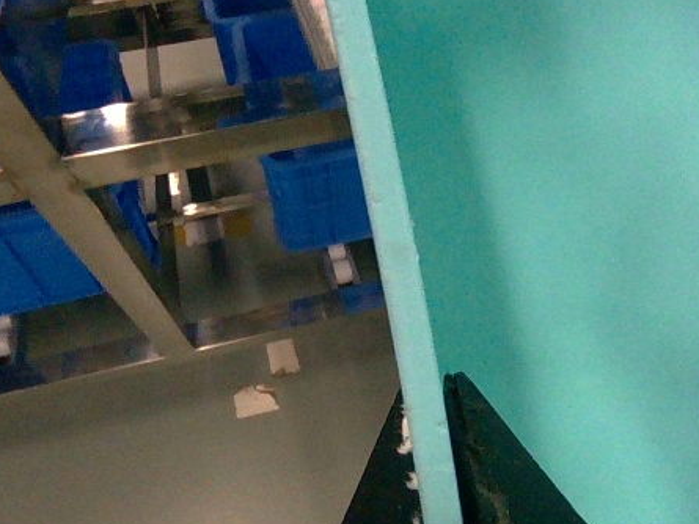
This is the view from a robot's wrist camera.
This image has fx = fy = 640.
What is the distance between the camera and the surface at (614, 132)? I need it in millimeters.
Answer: It's roughly 178 millimeters from the lens.
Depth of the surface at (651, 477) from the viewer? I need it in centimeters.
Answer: 16.0 centimeters, roughly.
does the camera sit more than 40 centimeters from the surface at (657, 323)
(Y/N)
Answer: N.
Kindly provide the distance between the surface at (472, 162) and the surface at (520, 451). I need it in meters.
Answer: Approximately 0.109 meters.
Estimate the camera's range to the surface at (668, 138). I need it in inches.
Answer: 7.0 inches or so.
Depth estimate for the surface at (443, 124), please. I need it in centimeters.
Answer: Maybe 17.3 centimeters.
